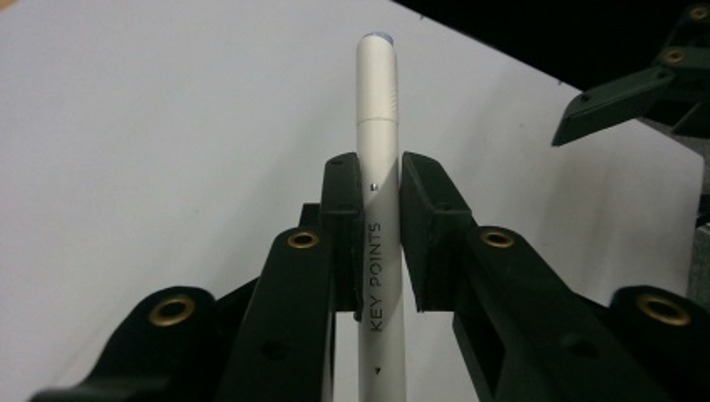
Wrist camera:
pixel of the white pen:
x=379, y=208
